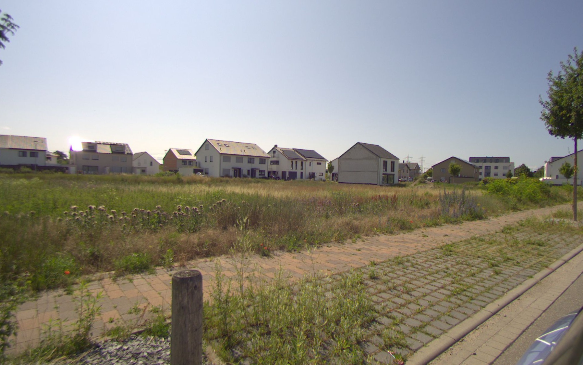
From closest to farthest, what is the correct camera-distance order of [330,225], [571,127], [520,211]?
[330,225]
[571,127]
[520,211]

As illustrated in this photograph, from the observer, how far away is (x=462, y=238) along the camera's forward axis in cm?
772

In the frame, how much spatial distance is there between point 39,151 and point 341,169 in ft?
245

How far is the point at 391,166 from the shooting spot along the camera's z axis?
74236 millimetres

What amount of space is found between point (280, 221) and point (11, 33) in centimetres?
580

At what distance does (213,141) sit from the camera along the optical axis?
7744cm

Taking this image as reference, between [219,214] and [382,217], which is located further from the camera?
[382,217]

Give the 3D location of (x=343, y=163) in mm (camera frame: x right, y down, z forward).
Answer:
(12739, -4572, 79221)

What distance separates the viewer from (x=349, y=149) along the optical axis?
77.7 metres

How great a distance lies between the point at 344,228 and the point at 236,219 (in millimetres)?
2508

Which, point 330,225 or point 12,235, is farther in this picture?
point 330,225

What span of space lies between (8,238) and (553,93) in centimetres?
1611

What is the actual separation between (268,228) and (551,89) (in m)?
12.9

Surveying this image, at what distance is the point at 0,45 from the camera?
5.64 feet

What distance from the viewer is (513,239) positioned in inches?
313

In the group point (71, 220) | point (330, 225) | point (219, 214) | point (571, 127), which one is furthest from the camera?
point (571, 127)

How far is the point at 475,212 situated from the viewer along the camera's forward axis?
39.7ft

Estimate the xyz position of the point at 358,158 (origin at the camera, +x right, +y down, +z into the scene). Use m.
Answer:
(15.57, -5.54, 75.89)

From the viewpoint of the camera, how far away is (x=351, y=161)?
77308 mm

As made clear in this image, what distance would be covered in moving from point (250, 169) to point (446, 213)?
69.8 m

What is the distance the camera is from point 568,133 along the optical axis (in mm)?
12449

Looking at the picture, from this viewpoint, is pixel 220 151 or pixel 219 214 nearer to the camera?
pixel 219 214

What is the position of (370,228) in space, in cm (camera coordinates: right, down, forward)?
(201, 113, 822)
